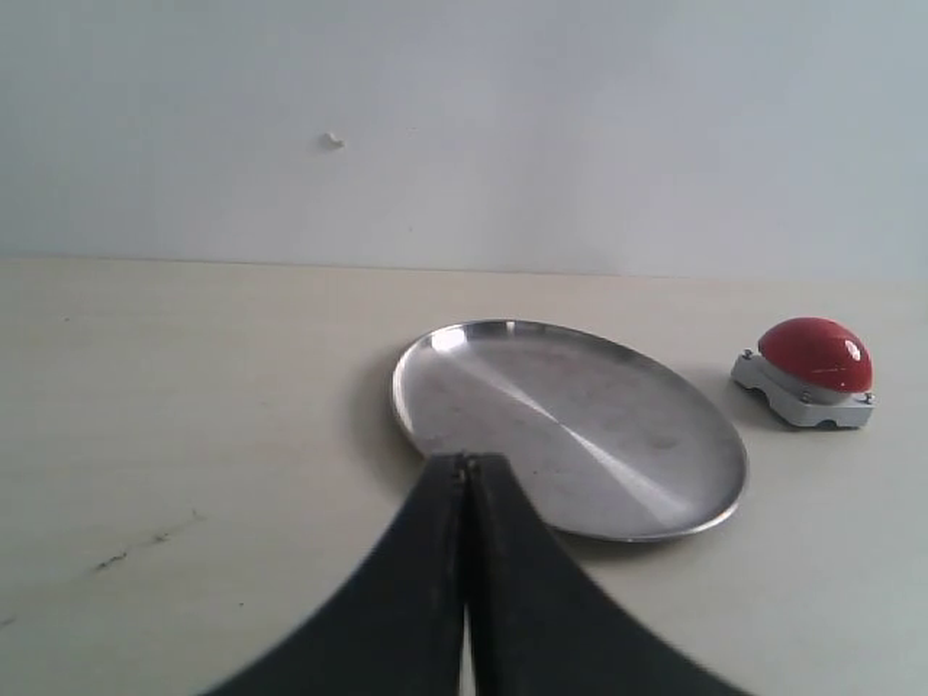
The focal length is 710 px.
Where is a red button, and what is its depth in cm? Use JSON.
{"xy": [817, 351], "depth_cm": 59.2}
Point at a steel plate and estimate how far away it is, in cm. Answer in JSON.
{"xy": [624, 456], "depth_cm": 50.5}
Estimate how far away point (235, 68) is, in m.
0.59
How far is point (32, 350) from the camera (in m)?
0.49
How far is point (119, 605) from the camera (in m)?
0.33
